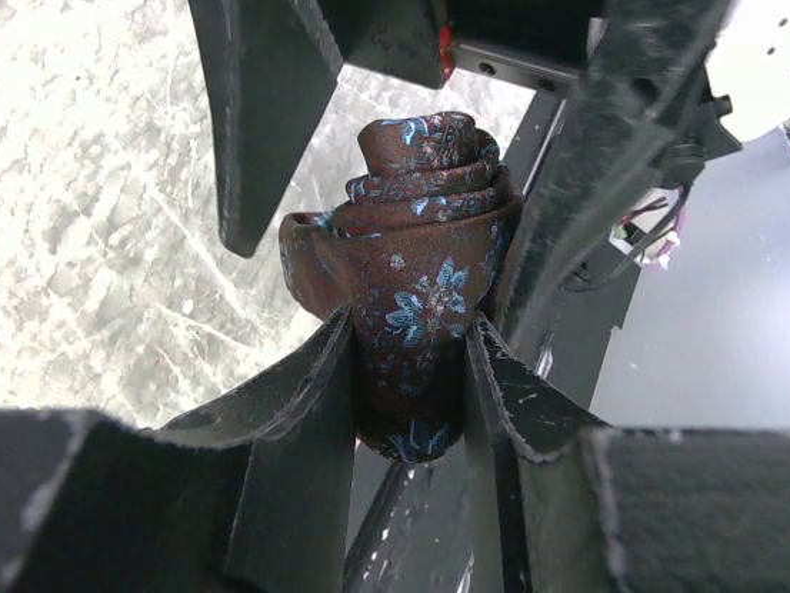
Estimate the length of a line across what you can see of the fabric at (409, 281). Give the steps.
Physical size ≈ 5.5 cm
Edges: (280, 246), (489, 303)
Size in pixels = sqrt((489 - 280)^2 + (303 - 246)^2) = 217 px
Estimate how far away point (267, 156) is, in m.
0.171
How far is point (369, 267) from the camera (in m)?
0.121
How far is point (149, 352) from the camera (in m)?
0.317
